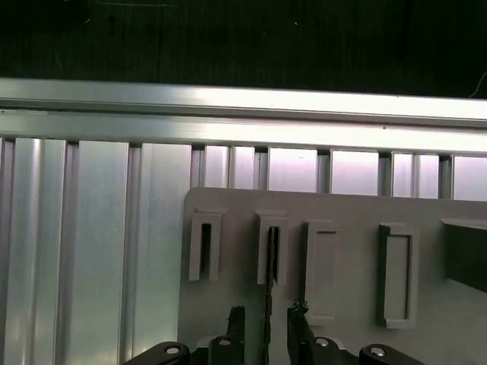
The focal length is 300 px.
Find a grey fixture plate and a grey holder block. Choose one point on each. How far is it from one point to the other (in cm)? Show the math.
Grey fixture plate: at (364, 258), depth: about 18.3 cm
Grey holder block: at (399, 239), depth: about 17.5 cm
Offset across the image: about 2.2 cm
Depth offset = 18.3 - 17.5 = 0.8 cm
Distance = sqrt(offset across the image^2 + depth offset^2) = sqrt(2.2^2 + 0.8^2) = 2.3 cm
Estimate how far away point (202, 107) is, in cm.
18.6
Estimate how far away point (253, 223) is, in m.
0.18
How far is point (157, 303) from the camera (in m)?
0.18
